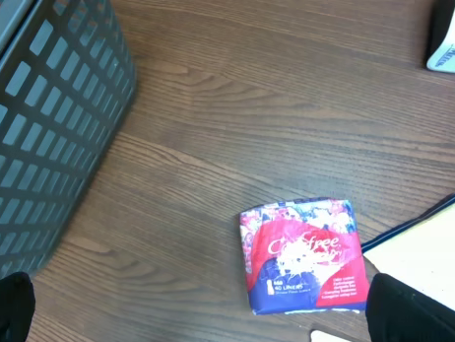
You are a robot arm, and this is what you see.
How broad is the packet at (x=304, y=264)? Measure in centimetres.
12.8 cm or so.
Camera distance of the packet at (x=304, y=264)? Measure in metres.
Its depth is about 0.349 m.
